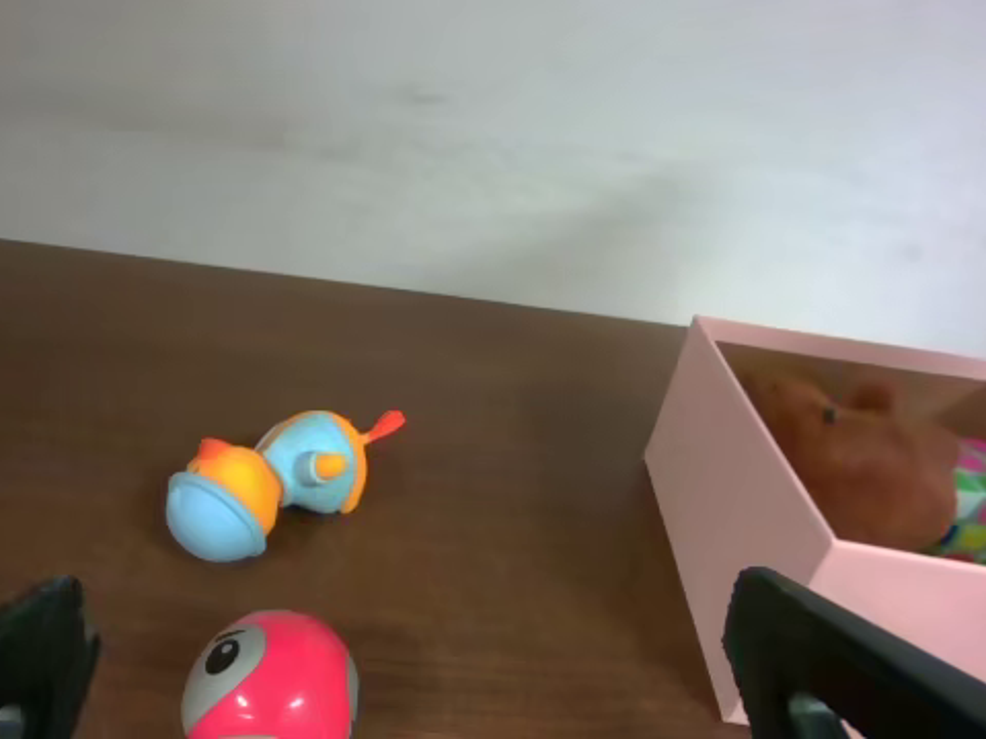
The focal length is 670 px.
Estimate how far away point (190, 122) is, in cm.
57.2
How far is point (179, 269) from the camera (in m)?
0.614
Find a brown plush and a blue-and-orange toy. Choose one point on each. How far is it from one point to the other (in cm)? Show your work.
Brown plush: at (874, 458), depth ≈ 32.4 cm
Blue-and-orange toy: at (302, 471), depth ≈ 33.0 cm
Offset across the image ≈ 28.1 cm
Depth offset = 33.0 − 32.4 = 0.6 cm
Distance = √(offset across the image² + depth offset²) = √(28.1² + 0.6²) = 28.1 cm
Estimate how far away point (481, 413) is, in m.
0.462
